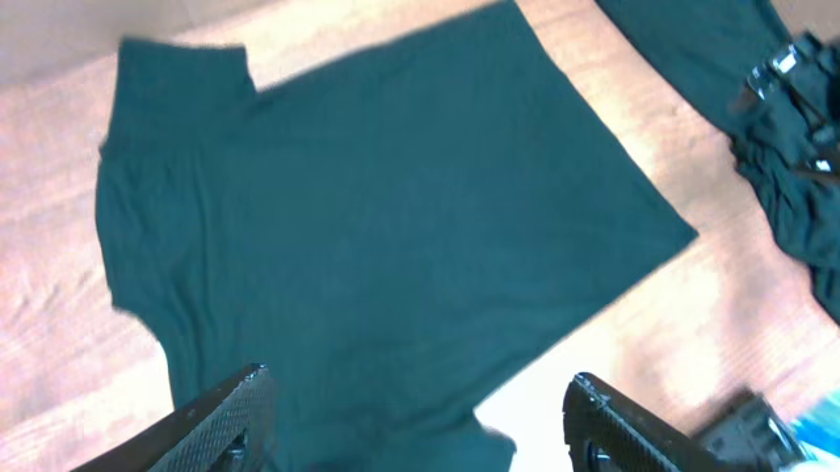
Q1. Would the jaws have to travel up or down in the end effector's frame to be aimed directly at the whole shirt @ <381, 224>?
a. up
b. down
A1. b

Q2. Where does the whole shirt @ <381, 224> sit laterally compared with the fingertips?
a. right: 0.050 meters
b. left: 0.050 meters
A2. b

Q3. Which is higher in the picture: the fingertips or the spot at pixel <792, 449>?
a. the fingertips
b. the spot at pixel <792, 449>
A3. a

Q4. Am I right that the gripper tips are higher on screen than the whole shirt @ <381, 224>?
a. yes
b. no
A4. b

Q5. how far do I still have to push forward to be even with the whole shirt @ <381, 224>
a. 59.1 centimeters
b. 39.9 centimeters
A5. b

